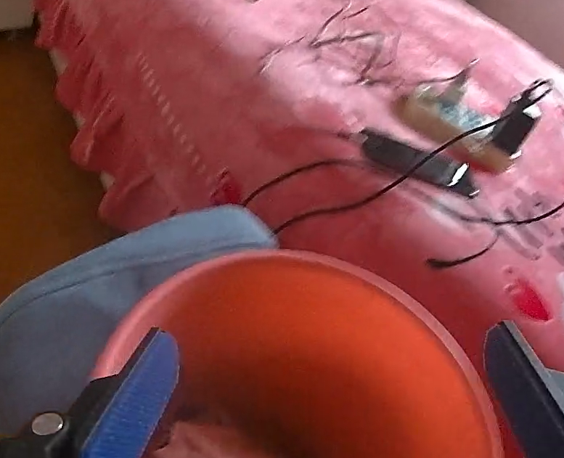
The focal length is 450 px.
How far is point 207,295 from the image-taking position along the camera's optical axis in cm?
23.5

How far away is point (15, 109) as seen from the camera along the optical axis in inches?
39.25

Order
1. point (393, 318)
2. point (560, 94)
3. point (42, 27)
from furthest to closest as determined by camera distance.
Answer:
point (560, 94)
point (42, 27)
point (393, 318)

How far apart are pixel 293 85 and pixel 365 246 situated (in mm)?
229

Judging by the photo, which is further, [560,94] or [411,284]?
[560,94]

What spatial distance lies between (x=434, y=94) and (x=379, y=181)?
261 millimetres

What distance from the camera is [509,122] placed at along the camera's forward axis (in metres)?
0.504

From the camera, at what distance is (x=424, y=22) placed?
102.6cm

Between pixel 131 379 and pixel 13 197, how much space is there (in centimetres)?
91.1

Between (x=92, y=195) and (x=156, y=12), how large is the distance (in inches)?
17.41

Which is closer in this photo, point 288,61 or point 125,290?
point 125,290

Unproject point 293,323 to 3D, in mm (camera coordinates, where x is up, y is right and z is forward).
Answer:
(-60, 7, 281)

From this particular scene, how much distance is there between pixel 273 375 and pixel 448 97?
461mm

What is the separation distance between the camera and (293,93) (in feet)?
1.567

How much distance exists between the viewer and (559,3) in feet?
6.973

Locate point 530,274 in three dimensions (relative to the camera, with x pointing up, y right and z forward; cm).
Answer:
(-4.4, 22.8, 36.4)

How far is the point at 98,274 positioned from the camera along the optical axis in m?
0.243

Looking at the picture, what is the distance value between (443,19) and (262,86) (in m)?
0.974

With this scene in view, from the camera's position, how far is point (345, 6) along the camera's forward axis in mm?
868

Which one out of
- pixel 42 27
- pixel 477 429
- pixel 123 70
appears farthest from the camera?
pixel 42 27

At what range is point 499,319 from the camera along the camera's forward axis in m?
0.308

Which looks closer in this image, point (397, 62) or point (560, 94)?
point (397, 62)

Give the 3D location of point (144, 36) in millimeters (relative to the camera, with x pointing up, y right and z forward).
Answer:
(274, -205, 583)
